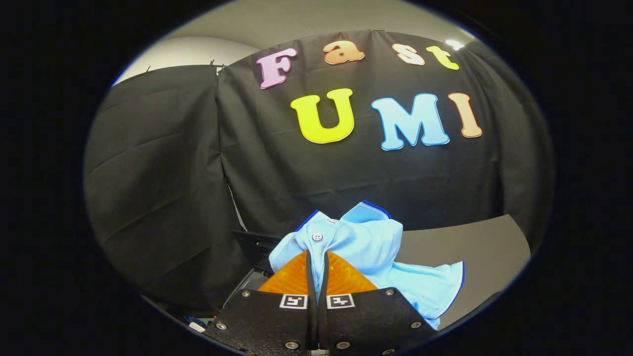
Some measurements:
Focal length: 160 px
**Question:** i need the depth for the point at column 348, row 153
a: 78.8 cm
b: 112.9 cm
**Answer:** a

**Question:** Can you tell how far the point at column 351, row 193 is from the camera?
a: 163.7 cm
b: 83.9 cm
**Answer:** b

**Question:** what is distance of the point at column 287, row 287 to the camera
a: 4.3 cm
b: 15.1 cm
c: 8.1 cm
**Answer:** c

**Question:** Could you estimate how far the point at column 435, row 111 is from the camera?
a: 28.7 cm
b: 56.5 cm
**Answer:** b

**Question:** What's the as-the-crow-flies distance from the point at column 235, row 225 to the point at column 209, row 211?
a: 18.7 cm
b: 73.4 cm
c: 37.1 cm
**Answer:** a

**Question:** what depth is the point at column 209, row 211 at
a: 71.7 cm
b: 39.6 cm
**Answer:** a

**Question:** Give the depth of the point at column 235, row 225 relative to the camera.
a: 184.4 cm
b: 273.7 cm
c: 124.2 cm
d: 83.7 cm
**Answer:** d

